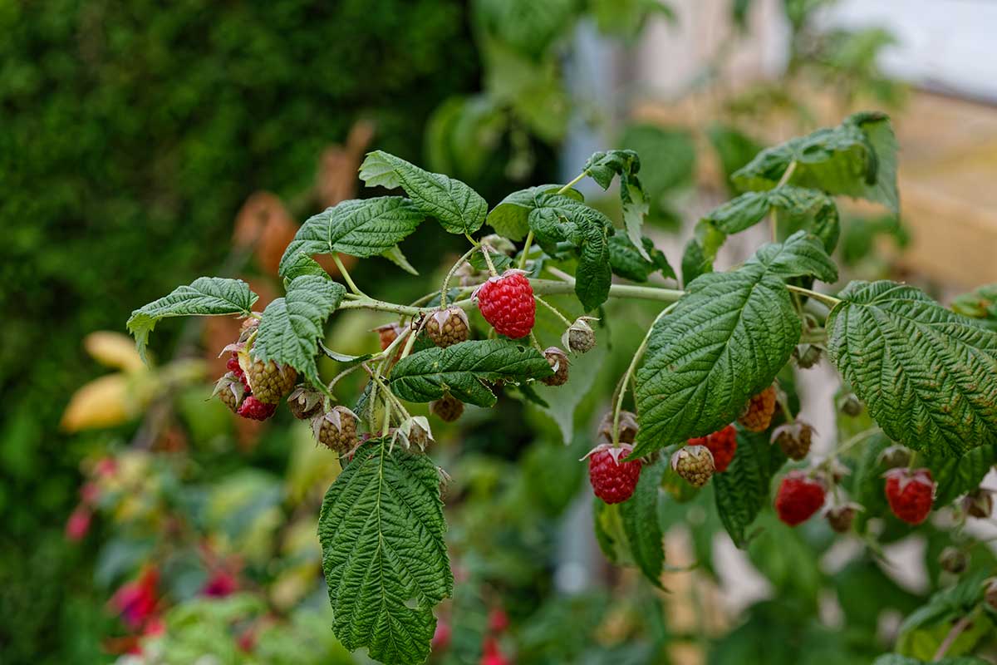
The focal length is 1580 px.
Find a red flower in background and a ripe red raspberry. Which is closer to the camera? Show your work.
Red flower in background: pixel (138, 599), depth: about 106.8 cm
Ripe red raspberry: pixel (508, 303), depth: about 47.1 cm
Comparison: 47.1 < 106.8
Closer: ripe red raspberry
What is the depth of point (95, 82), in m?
1.535
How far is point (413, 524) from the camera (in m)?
0.468
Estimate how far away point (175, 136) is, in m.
1.590
